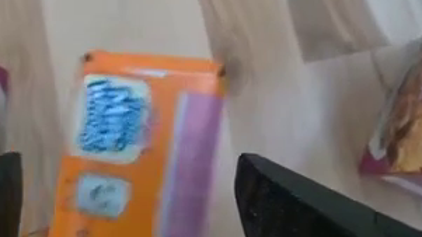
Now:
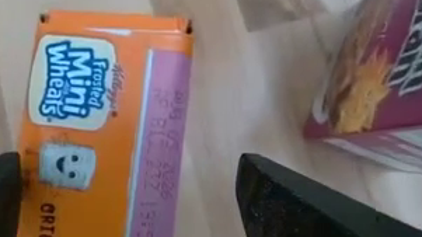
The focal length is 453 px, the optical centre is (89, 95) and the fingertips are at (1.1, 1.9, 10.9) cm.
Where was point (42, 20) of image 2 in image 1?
[87, 59]
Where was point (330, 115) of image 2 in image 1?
[387, 152]
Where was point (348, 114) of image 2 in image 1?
[407, 152]
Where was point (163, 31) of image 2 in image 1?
[196, 74]
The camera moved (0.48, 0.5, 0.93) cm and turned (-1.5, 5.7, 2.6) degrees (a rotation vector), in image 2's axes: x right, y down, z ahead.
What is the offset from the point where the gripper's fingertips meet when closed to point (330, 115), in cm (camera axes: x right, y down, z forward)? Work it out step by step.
Match in image 1: (387, 152)
Lens distortion: small
Corrected for the turn = (387, 152) rotated by (1.5, -5.7, -2.6) degrees = (327, 125)
Shift in y = 125 - 115 = 10 px
Pixels from centre = 125 - 95 = 30 px
Depth = (focal length * move down - pixels from centre * move ahead) / shift = (453 * 0.5 - 30 * 0.93) / 10 = (226.5 - 27.9) / 10 = 198.6 / 10 = 19.9 cm
Right of the camera = (x - centre x) * depth / focal length = (330 - 89) * 19.9 / 453 = 10.6 cm
Down from the camera = (y - centre y) * depth / focal length = (115 - 95) * 19.9 / 453 = 0.9 cm
From the fingertips = (right, down, depth) - fingertips = (10.6, 0.9, 19.9) - (1.1, 1.9, 10.9) = (9.5, -1.0, 9.0) cm
Would the fingertips close on that exact spot? no
